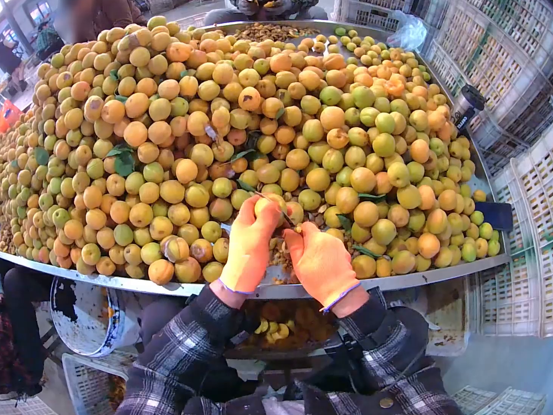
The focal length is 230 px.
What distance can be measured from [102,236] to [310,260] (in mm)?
407

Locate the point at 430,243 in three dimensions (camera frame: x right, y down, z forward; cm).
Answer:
(31.4, 7.0, 39.2)

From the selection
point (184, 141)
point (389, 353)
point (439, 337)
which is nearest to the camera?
point (389, 353)

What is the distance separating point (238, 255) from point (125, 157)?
0.321m

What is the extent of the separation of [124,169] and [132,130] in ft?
0.287

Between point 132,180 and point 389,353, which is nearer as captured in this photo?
point 389,353

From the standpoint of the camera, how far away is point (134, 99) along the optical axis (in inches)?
13.85

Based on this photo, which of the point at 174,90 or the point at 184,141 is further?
the point at 184,141

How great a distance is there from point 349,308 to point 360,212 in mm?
190

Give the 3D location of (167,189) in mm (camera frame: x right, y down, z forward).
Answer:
(-208, -35, 411)

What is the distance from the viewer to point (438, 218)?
15.20 inches

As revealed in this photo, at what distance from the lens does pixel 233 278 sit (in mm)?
293

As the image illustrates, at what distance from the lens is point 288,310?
1.784ft

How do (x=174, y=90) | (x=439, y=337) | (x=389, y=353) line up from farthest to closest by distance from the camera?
(x=439, y=337), (x=174, y=90), (x=389, y=353)

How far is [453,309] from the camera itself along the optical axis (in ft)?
1.963

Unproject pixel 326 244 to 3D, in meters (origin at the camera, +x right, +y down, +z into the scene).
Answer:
(0.069, 0.050, 0.313)

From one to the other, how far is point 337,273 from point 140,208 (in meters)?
0.367

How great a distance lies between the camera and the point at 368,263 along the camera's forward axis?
41.8 cm

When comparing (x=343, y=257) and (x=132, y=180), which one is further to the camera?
(x=132, y=180)

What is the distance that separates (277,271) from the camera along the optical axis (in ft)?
1.494

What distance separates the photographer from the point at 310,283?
11.94 inches

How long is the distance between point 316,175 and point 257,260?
24.0cm

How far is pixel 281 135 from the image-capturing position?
0.485m
